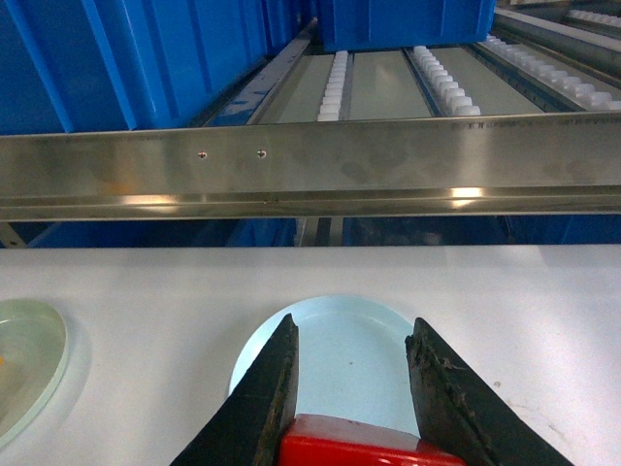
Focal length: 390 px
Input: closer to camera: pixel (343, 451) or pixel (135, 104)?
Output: Pixel (343, 451) sits closer.
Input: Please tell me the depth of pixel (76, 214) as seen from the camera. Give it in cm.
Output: I'd estimate 43 cm.
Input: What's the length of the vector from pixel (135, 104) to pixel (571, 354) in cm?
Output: Looks like 47 cm.
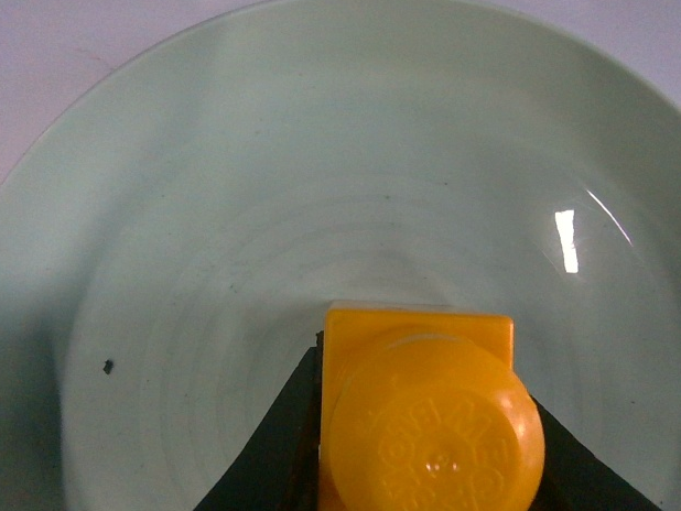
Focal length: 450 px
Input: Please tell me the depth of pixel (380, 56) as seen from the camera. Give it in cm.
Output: I'd estimate 11 cm.
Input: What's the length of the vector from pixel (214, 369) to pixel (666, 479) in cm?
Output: Looks like 11 cm.
